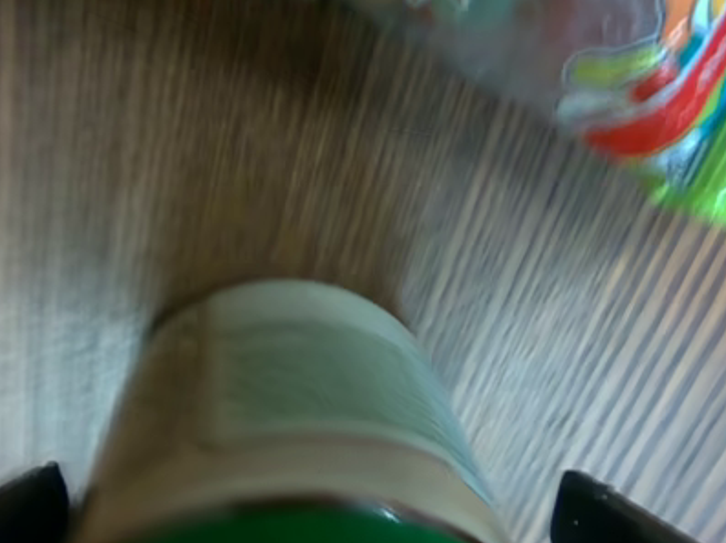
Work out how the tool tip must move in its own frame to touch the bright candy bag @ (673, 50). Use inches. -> Right: 1.9 inches; up: 2.6 inches; forward: 0.4 inches.
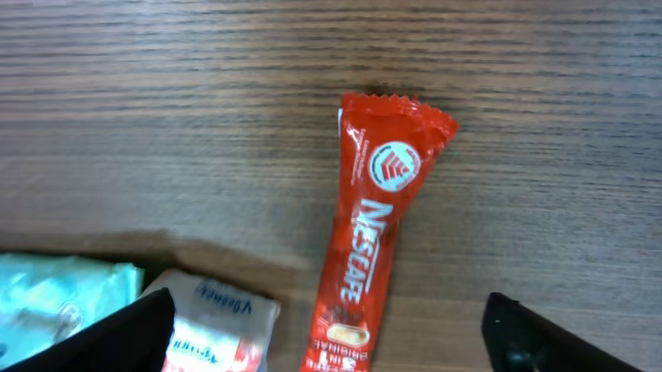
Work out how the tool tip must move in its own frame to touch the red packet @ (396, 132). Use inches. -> Right: 0.8 inches; up: 1.8 inches; forward: 0.8 inches.
